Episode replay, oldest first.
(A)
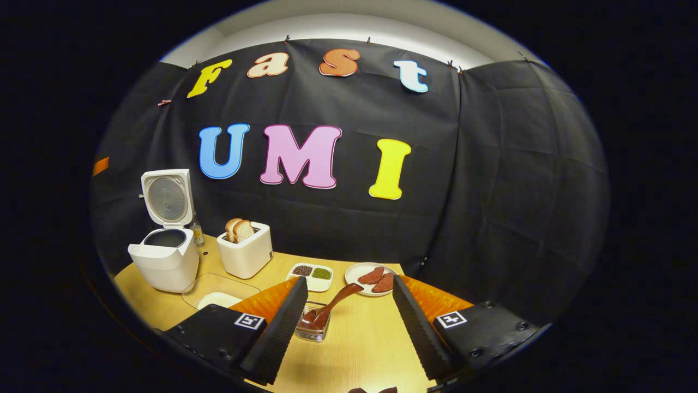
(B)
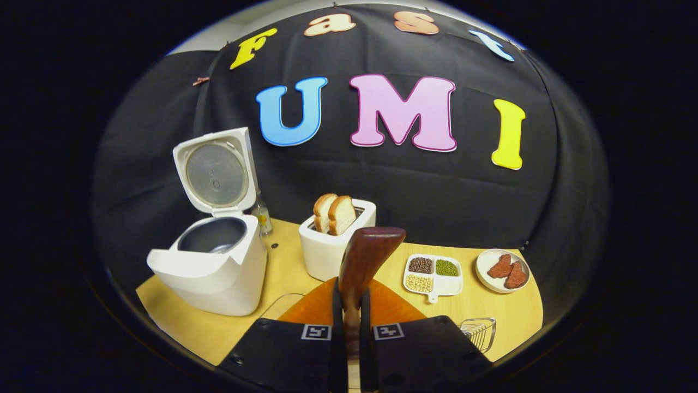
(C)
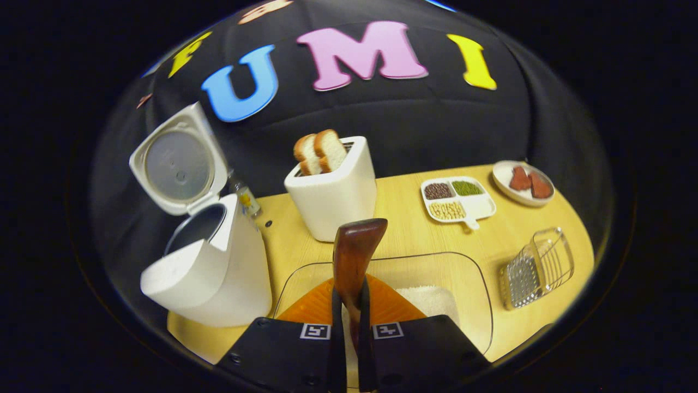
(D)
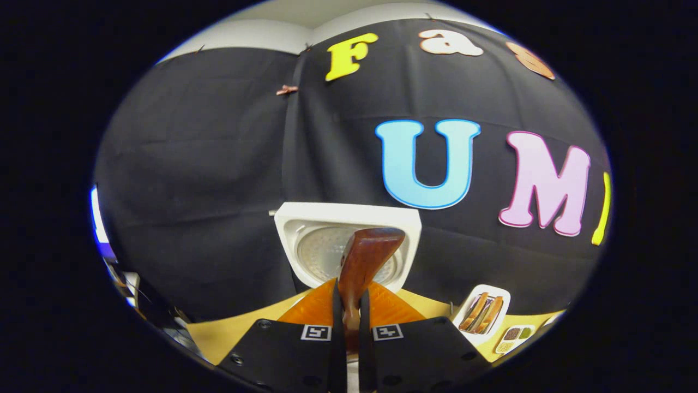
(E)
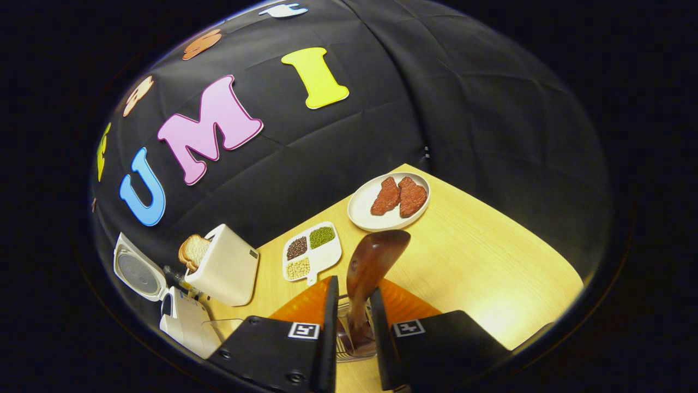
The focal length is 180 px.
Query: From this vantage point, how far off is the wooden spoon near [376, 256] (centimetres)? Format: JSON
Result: {"estimate_cm": 8.5}
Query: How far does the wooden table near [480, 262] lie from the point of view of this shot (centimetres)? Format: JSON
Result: {"estimate_cm": 19.3}
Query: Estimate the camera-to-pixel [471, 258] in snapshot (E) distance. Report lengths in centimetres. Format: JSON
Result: {"estimate_cm": 20.6}
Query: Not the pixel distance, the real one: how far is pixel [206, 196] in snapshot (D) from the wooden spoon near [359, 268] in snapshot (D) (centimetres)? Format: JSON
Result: {"estimate_cm": 97.9}
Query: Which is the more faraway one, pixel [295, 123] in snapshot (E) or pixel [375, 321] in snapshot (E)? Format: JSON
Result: {"estimate": "pixel [295, 123] in snapshot (E)"}
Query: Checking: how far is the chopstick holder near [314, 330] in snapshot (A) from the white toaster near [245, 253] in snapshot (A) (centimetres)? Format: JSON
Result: {"estimate_cm": 34.9}
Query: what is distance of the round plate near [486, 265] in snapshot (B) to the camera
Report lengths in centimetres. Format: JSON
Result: {"estimate_cm": 35.9}
